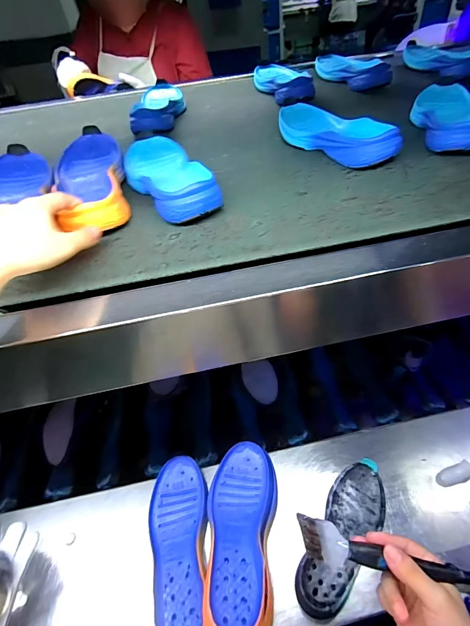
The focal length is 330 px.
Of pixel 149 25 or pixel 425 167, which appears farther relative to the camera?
pixel 149 25

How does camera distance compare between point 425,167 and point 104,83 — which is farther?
point 104,83

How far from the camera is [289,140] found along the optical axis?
0.498 m

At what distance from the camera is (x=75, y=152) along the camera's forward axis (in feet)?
1.637

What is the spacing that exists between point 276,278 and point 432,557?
30.6cm

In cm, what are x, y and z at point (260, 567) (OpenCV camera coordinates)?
(3.6, 34.0, 45.2)

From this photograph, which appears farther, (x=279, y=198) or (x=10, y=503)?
(x=10, y=503)

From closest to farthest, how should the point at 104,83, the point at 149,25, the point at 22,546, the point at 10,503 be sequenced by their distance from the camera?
the point at 22,546, the point at 10,503, the point at 104,83, the point at 149,25

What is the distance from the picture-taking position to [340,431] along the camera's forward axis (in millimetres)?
660

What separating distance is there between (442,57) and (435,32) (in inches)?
24.72

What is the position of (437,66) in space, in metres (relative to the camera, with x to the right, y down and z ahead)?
(0.429, -0.524, 0.660)

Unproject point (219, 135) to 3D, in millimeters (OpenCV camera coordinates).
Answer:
(-26, -308, 566)

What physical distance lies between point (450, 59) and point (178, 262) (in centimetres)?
74.3

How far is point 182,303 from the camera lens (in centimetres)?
29.7

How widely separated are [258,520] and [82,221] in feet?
1.543

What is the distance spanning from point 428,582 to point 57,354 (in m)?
0.627

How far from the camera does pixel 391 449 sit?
574 millimetres

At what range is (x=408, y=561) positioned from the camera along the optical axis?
0.298 meters

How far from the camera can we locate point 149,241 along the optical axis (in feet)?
1.237

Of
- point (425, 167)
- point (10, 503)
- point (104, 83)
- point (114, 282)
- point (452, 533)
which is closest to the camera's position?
point (114, 282)

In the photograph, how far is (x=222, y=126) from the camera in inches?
23.56

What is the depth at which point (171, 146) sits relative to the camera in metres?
0.497

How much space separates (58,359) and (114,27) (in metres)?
1.095
